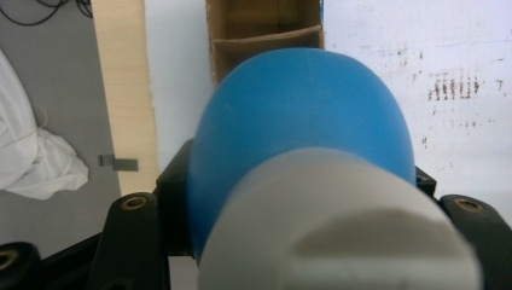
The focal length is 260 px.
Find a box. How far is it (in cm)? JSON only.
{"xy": [266, 18], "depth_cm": 37.3}
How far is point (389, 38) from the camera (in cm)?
37.2
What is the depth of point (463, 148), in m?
0.398
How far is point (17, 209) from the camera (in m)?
1.188
